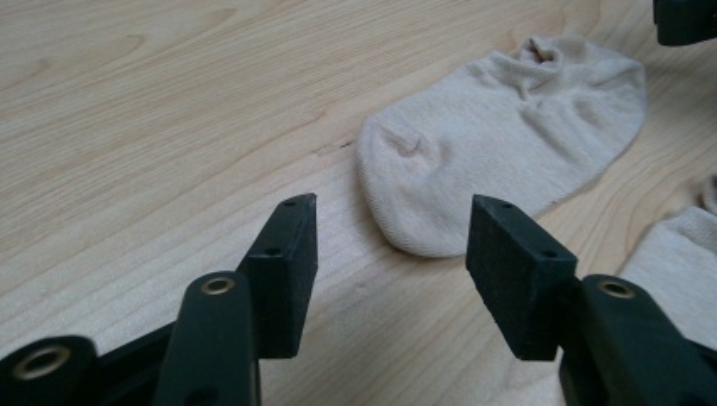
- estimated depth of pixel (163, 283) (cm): 12.1
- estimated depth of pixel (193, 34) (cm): 19.0
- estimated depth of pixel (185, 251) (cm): 12.7
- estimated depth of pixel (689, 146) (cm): 18.1
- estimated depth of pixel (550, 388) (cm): 11.5
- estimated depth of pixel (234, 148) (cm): 15.3
